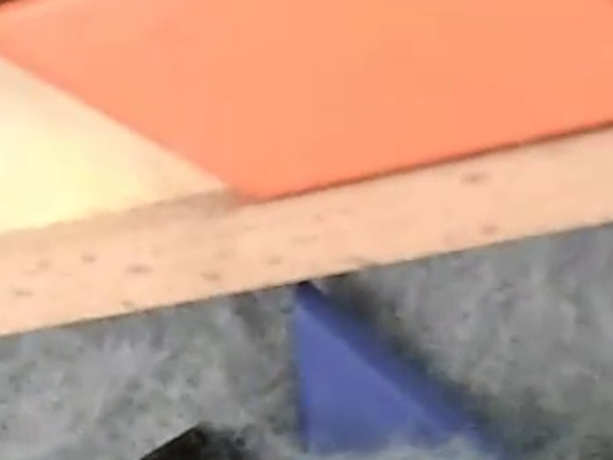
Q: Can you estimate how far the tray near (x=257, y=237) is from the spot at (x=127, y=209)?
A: 1.8 cm
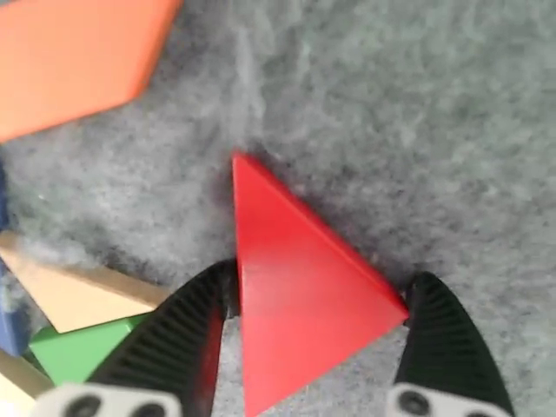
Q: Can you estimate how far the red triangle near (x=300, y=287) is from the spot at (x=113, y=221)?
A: 5.6 cm
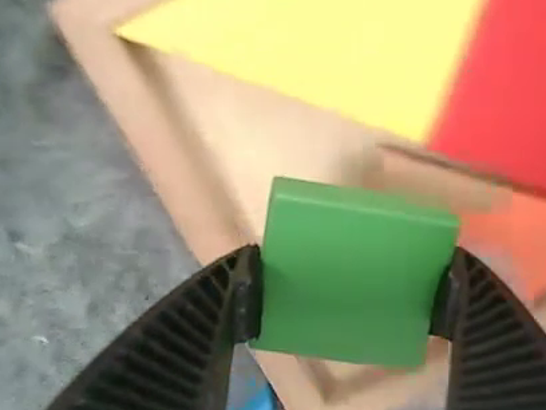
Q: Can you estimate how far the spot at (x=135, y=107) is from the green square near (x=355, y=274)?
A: 5.8 cm
